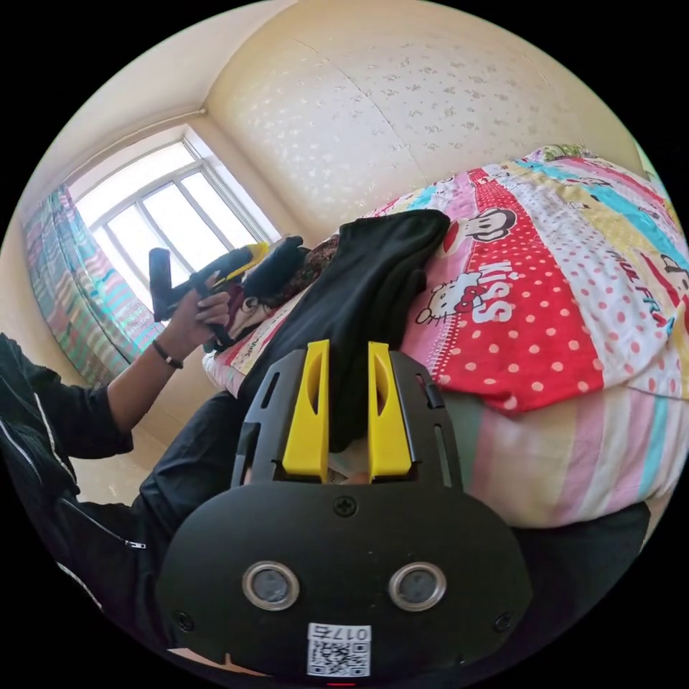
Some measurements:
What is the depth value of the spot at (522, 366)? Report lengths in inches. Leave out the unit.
3.7
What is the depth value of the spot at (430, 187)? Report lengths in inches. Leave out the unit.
38.5
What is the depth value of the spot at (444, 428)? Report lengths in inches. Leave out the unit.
2.7
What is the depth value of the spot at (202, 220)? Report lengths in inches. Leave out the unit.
53.1
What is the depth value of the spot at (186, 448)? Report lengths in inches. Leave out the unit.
12.5
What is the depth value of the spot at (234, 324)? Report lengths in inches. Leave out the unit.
26.0
